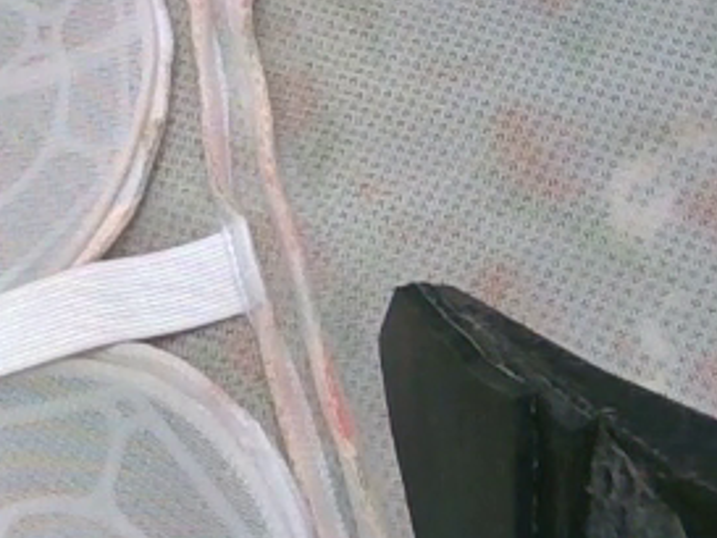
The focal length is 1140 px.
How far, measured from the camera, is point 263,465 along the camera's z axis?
0.909ft

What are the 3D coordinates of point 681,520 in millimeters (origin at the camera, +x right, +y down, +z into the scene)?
(21, 17, 86)

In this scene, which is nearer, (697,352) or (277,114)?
(697,352)

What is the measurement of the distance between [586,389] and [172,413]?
18.8 cm

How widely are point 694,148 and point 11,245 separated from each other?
0.179 meters

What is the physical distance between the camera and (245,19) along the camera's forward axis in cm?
30.9

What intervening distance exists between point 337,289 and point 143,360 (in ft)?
0.176

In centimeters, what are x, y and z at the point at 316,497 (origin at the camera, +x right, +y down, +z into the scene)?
(-1.1, 5.4, 27.9)

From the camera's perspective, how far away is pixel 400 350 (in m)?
0.150

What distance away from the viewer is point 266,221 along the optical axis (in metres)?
0.304

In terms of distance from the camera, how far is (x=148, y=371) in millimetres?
288

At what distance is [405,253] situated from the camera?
0.304 m

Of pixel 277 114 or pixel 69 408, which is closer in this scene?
pixel 69 408

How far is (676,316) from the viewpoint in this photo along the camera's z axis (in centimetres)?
29.4

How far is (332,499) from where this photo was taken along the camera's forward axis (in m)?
0.281

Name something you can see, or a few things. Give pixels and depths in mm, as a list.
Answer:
- laundry bag (676, 3): 314 mm
